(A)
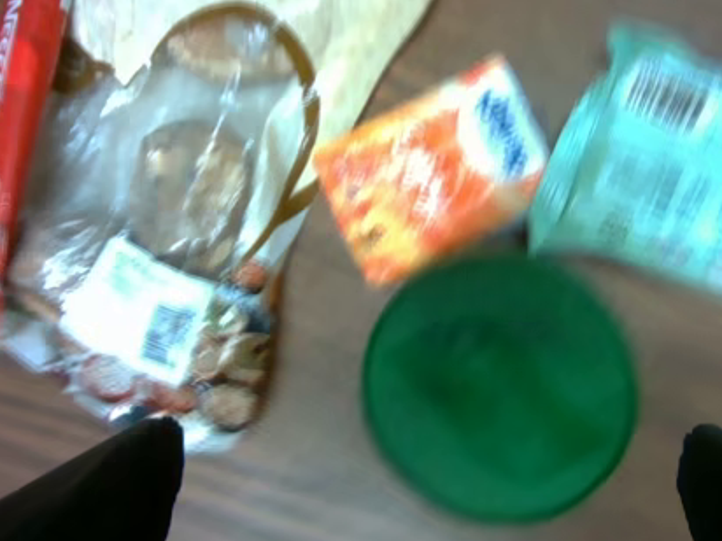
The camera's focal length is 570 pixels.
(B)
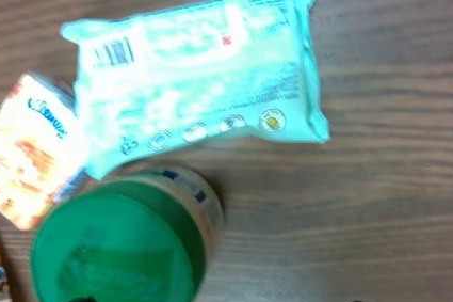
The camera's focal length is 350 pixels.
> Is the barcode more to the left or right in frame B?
left
